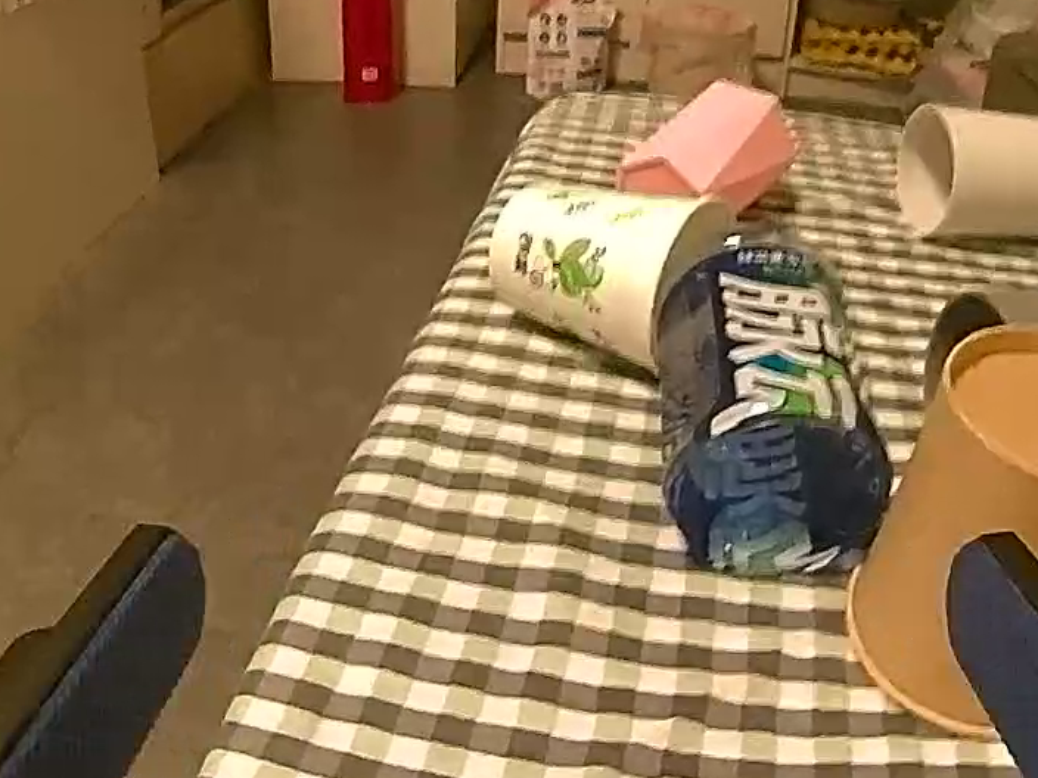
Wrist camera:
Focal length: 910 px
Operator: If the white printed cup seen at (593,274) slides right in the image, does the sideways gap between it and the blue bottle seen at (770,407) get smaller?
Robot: Yes
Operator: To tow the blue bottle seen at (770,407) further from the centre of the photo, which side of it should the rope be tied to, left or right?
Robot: Right
